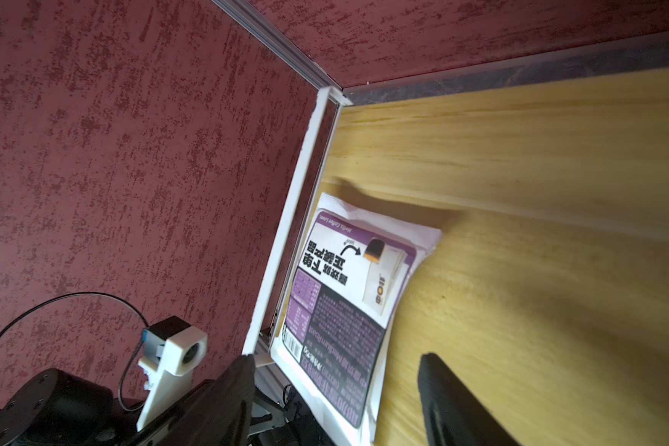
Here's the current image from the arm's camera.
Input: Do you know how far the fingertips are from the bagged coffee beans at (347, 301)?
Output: about 5.6 cm
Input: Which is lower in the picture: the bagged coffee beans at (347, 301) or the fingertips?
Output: the fingertips
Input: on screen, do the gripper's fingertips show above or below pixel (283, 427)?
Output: above
